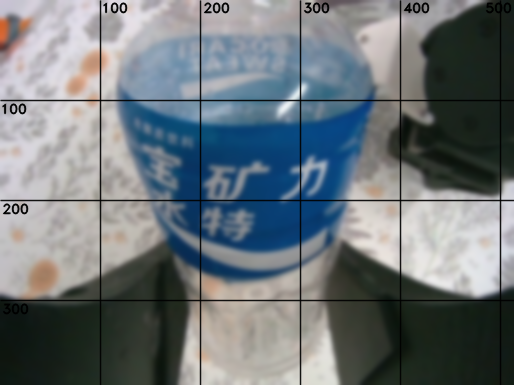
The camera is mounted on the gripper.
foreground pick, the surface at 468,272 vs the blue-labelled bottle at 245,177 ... blue-labelled bottle at 245,177
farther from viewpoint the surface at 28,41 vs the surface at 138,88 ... surface at 28,41
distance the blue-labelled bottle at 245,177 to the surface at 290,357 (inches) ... 3.6
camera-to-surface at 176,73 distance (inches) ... 2.6
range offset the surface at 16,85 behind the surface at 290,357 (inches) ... 12.9
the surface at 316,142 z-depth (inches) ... 2.5
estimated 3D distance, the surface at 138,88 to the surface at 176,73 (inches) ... 0.3
